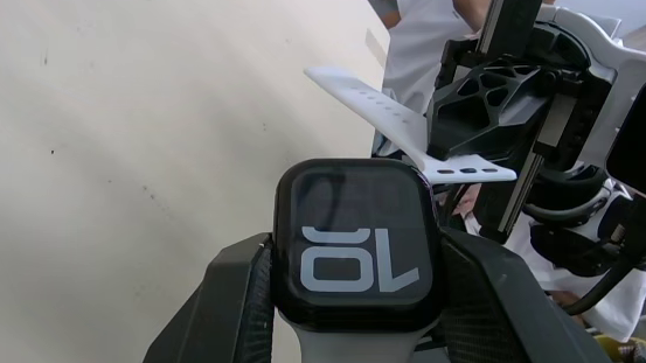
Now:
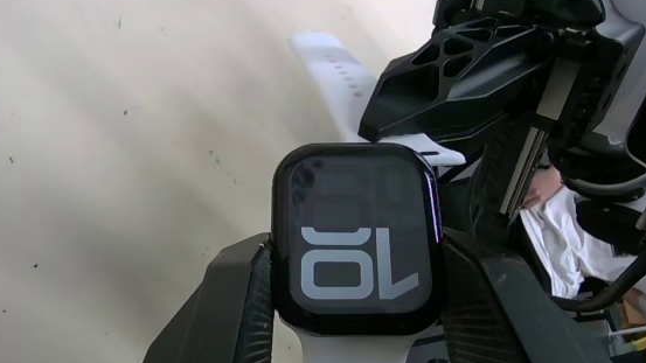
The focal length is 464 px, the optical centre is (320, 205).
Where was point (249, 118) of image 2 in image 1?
[185, 152]
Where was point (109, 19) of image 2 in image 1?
[35, 53]
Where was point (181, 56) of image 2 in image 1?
[113, 90]
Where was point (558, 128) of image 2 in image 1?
moved
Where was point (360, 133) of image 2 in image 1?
moved
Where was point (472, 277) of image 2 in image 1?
on the gripper
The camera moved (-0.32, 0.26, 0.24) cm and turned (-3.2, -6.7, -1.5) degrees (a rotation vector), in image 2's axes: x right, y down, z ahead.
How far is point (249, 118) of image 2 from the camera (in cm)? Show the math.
Match in image 1: (185, 152)
Lens distortion: small
Corrected for the turn = (185, 152) rotated by (3.2, 6.7, 1.5) degrees = (243, 125)
Disparity in y = 125 - 118 = 7 px, too small to triangulate
Depth: about 21.9 cm
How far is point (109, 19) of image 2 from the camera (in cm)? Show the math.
Match in image 1: (35, 53)
Lens distortion: small
Corrected for the turn = (35, 53) rotated by (3.2, 6.7, 1.5) degrees = (104, 28)
Disparity in y = 28 - 19 = 9 px, too small to triangulate
Depth: about 18.1 cm
